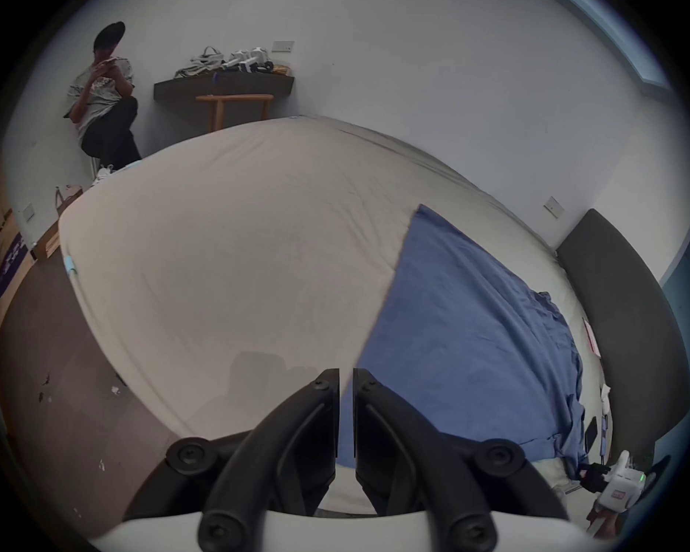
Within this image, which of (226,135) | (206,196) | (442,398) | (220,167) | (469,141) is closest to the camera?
(442,398)

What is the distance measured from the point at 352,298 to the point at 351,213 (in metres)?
0.200

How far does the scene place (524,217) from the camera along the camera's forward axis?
1.059 meters

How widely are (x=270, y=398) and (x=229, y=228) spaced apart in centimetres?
24.6

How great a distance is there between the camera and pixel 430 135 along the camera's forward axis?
1021 millimetres

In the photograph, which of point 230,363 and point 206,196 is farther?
point 206,196

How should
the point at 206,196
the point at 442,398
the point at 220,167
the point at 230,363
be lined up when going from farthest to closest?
the point at 220,167
the point at 206,196
the point at 442,398
the point at 230,363

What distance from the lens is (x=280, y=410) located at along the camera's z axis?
0.066 meters

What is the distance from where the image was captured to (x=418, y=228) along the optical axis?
17.39 inches

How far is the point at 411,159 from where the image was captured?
89.2 centimetres

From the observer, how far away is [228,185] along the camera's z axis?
35.6 cm

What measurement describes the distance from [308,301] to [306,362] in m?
0.075

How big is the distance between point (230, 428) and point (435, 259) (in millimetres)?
411

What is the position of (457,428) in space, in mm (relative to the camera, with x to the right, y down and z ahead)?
(135, 183, 183)

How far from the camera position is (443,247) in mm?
424

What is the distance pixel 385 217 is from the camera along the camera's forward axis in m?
0.428

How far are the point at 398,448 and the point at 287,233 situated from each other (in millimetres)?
306

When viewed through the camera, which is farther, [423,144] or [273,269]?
[423,144]

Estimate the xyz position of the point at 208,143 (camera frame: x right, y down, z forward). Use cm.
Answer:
(-42.8, -41.6, 48.1)

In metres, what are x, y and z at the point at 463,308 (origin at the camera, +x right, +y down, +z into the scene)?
(0.203, 0.055, 0.320)

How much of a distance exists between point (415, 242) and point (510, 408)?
0.349m

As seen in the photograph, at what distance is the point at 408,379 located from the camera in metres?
0.217

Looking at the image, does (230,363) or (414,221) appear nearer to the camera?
(230,363)
